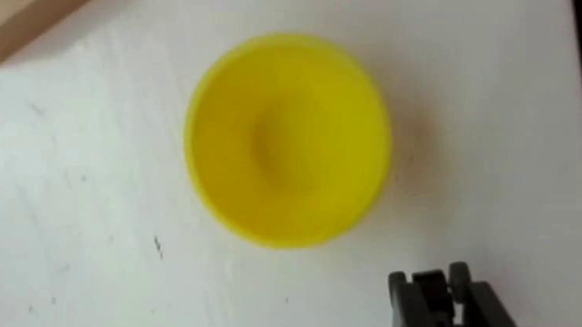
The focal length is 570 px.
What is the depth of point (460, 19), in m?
0.184
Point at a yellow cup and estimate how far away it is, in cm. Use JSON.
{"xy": [289, 140], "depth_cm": 18.7}
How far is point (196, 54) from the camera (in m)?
0.189
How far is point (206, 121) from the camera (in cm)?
16.5
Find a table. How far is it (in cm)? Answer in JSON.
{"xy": [75, 273], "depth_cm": 20.3}
